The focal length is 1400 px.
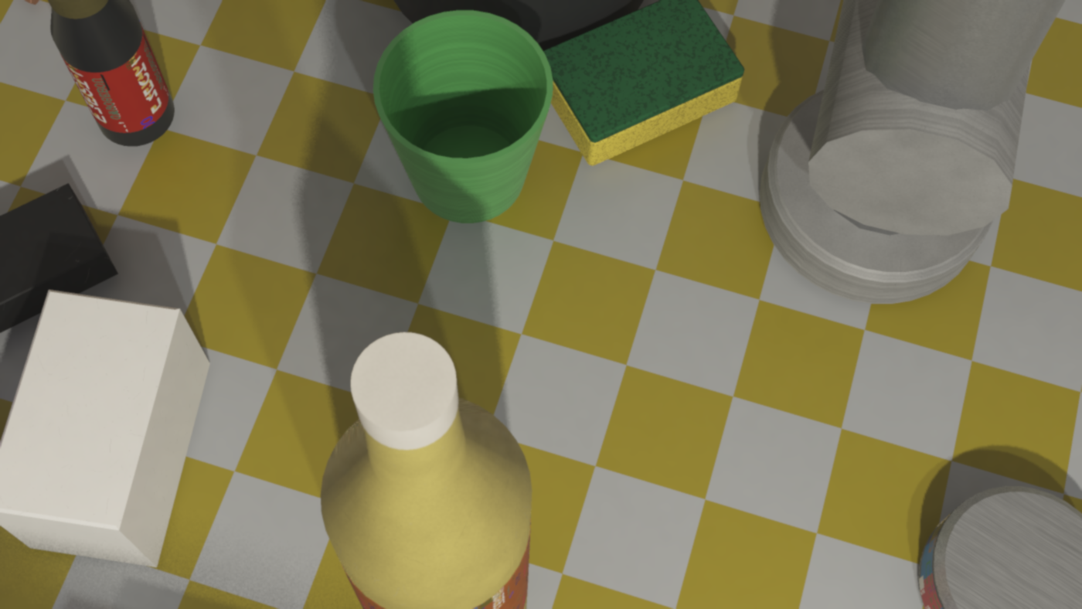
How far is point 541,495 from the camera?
2.287 ft

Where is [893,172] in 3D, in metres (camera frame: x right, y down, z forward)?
(0.160, -0.060, 0.637)

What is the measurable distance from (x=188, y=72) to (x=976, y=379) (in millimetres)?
461

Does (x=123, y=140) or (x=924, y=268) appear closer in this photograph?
(x=924, y=268)

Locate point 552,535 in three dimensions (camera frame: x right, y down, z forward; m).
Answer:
(0.006, 0.114, 0.689)

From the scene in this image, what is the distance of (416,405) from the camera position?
1.302 feet

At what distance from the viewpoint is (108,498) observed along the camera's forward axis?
61.7 centimetres

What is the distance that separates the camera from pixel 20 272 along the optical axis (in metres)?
0.710

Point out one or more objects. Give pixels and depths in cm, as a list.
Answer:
- block (100, 428): 63.0 cm
- bottle (426, 488): 44.6 cm

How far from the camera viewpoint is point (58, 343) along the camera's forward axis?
64.5 cm

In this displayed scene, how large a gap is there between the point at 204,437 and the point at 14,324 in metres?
0.119

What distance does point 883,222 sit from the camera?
679 mm

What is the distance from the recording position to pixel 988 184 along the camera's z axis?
625mm

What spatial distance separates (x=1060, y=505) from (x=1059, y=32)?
0.981ft

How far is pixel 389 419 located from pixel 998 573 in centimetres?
37.2

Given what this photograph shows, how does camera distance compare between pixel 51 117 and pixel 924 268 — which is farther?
pixel 51 117

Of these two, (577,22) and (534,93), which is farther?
(577,22)

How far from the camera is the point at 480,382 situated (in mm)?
720
